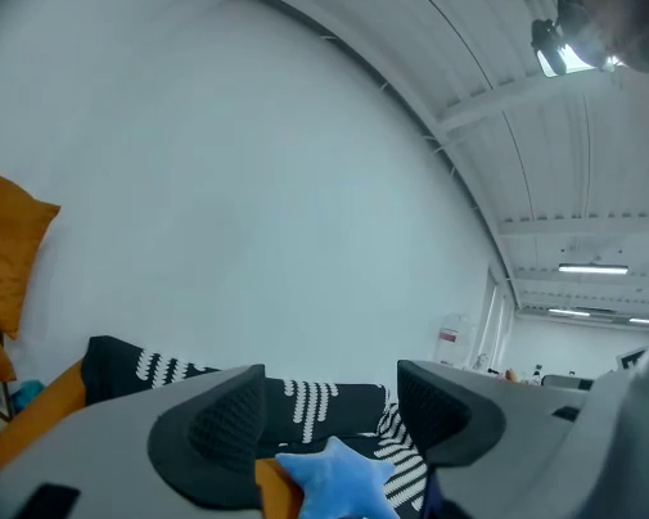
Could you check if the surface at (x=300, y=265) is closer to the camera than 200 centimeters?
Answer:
Yes.
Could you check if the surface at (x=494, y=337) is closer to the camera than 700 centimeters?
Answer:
Yes.
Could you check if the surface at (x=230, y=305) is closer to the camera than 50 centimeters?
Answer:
No.
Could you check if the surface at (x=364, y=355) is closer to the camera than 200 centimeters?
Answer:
Yes.
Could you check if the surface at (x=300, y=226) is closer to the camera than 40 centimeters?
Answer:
No.
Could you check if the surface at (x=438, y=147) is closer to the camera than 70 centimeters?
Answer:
No.
